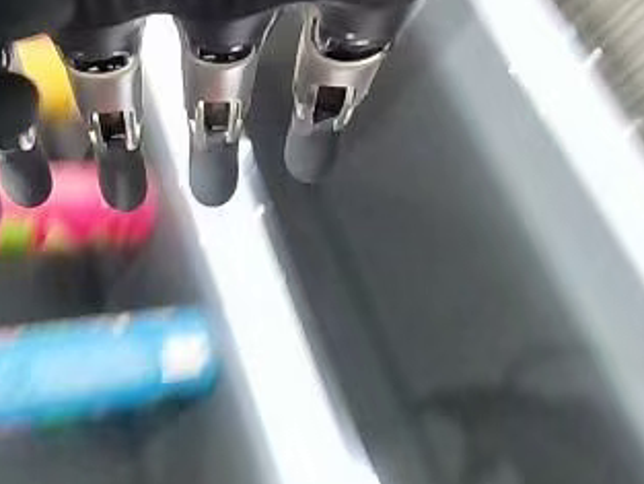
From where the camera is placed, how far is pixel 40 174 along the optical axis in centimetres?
18.3

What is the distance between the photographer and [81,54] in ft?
0.44

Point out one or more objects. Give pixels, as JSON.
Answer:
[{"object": "blue can", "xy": [70, 375]}]

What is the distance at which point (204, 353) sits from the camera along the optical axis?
1.498 ft

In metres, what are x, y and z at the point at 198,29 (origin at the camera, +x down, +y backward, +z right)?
(-0.039, -0.122, -0.023)

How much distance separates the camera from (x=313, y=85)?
0.15 meters

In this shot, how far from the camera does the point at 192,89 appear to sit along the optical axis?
0.526ft

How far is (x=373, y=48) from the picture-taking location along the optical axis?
5.59 inches

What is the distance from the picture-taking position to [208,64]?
0.14 meters

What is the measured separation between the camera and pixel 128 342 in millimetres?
425

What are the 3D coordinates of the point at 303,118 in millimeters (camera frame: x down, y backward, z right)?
(-31, -168, -5)
